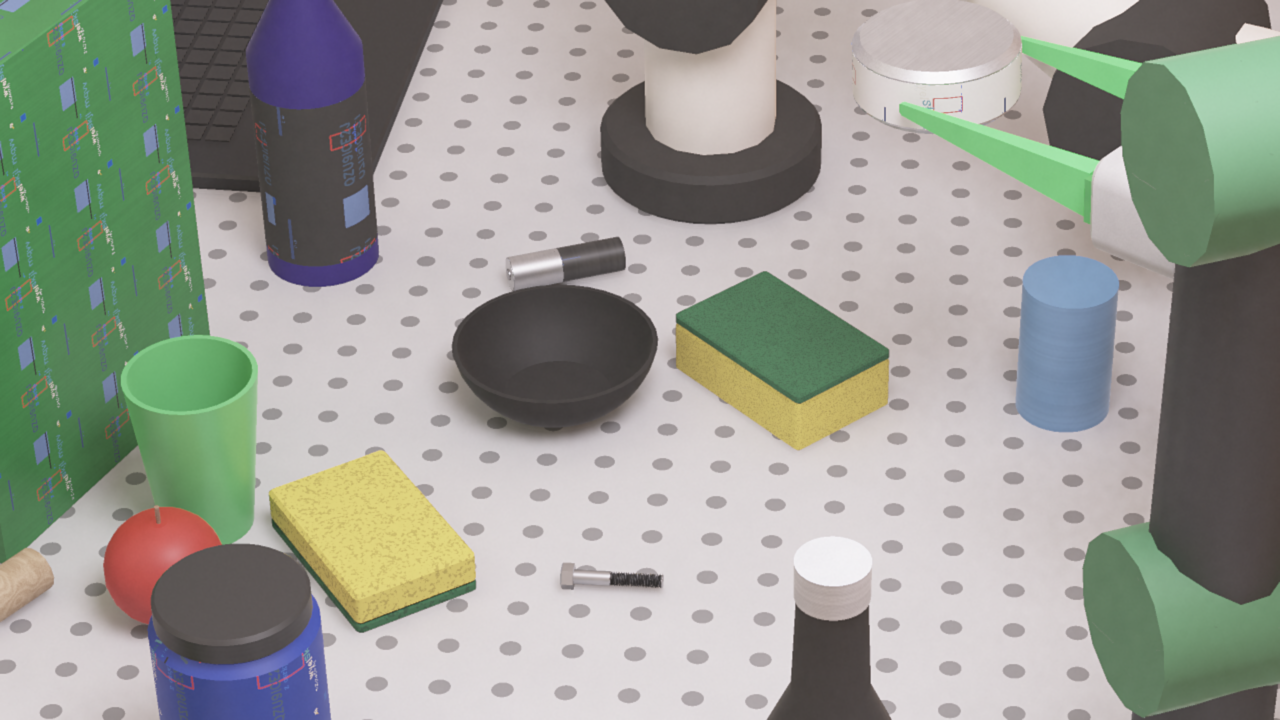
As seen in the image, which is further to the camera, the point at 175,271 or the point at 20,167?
the point at 175,271

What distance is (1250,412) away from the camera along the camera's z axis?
1328 mm

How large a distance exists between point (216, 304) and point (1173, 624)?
732 mm

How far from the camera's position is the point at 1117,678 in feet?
4.715

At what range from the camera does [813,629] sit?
1.227 meters

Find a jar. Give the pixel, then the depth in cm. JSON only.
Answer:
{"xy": [237, 638], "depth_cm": 146.3}

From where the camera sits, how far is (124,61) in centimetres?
168.5

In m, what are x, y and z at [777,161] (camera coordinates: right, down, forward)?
(0.084, -0.122, 1.963)

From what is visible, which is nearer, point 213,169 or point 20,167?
point 20,167

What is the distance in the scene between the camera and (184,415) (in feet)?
5.426

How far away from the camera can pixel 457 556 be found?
1670mm

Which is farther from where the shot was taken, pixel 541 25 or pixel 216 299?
pixel 541 25

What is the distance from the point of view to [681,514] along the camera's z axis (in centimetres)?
173.6

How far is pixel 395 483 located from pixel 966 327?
368 mm

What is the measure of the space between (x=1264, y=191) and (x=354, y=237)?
0.785 meters

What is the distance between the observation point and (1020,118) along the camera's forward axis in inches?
81.33

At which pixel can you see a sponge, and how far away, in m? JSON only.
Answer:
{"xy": [782, 359], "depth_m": 1.785}

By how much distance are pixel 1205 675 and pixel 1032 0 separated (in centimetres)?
52.2

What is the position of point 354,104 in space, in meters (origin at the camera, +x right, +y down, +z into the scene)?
(-0.167, -0.149, 1.868)
